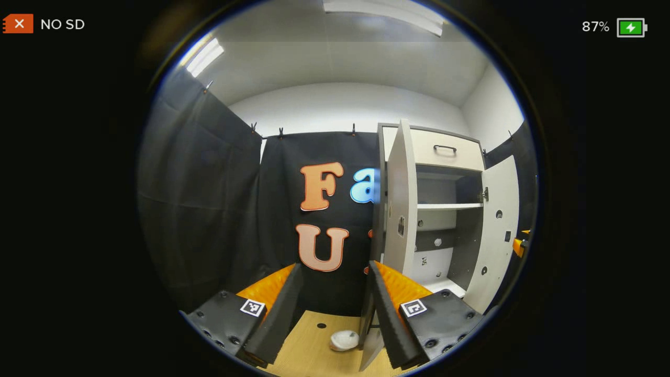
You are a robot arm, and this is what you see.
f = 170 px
<question>i need the depth for the surface at (425, 303)
Measure in m.</question>
<answer>0.052 metres</answer>
<question>What distance is the surface at (398, 302) from the camera at (m)?</question>
<answer>0.065 metres</answer>
<question>Can you measure the surface at (425, 303) to the surface at (398, 302) (m)?</question>
<answer>0.017 metres</answer>
